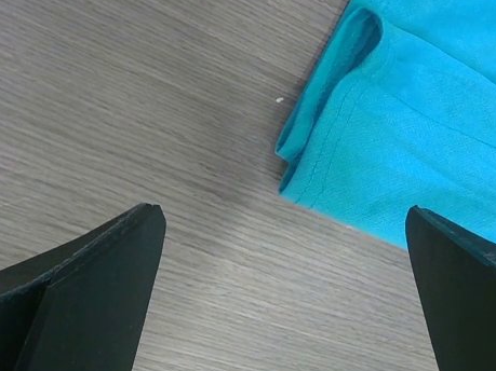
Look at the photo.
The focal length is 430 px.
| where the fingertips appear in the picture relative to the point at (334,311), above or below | above |
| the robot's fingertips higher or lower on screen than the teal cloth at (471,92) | lower |
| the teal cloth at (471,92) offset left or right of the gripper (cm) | right 10.0 |
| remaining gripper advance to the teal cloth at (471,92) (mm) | 93 |
